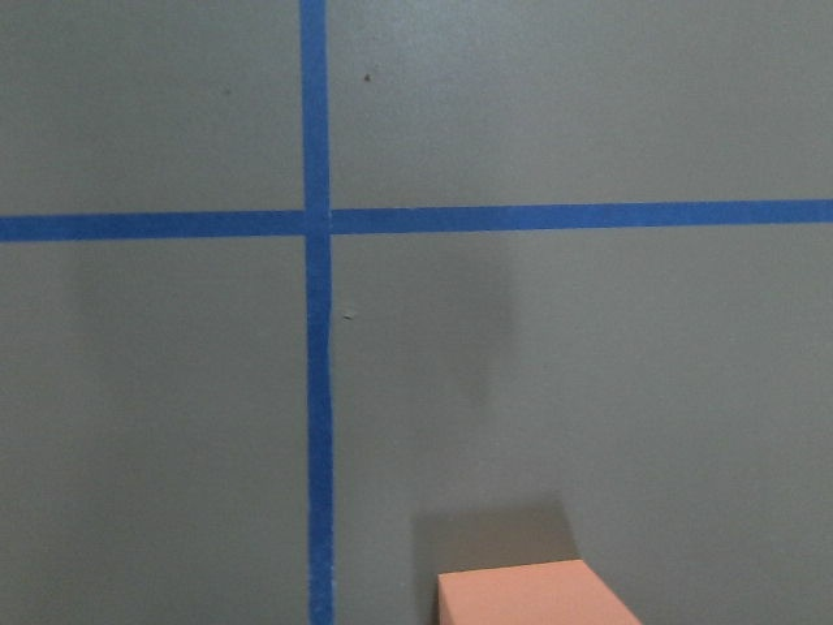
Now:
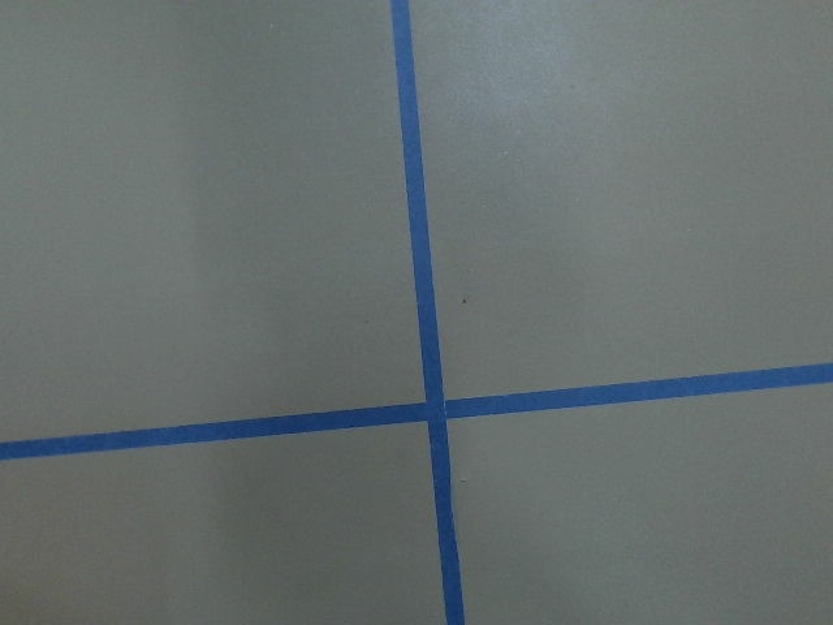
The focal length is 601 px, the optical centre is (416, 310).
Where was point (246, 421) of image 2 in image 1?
[43, 216]
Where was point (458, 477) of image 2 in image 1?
[342, 310]
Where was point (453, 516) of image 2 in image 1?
[332, 360]
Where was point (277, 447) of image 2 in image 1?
[88, 256]
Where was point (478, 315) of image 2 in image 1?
[383, 99]
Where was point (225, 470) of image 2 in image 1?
[7, 284]
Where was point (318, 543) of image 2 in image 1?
[141, 391]
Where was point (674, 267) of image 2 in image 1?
[631, 65]
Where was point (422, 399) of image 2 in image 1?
[300, 205]
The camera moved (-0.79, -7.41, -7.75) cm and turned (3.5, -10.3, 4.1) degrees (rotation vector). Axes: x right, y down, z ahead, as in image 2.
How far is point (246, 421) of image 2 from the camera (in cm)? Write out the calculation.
Match in image 1: (43, 216)
Lens distortion: small
With the camera's turn undone = (43, 216) rotated by (-3.5, 10.3, -4.1) degrees = (177, 281)
Disparity in y = 281 − 421 = -140 px
Pixels from centre = 281 − 310 = -29 px
Depth = (focal length × move down − pixels from centre × move ahead) ÷ disparity = (601 × (-7.41) − (-29) × (-7.75)) ÷ (-140) = (-4453.41 − 224.75) ÷ (-140) = -4678.16 ÷ (-140) = 33.4 cm
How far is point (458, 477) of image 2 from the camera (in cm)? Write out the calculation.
Match in image 1: (342, 310)
Lens distortion: small
With the camera's turn undone = (342, 310) rotated by (-3.5, 10.3, -4.1) degrees = (452, 348)
Disparity in y = 348 − 477 = -129 px
Pixels from centre = 348 − 310 = 38 px
Depth = (focal length × move down − pixels from centre × move ahead) ÷ disparity = (601 × (-7.41) − 38 × (-7.75)) ÷ (-129) = (-4453.41 − (-294.5)) ÷ (-129) = -4158.91 ÷ (-129) = 32.2 cm
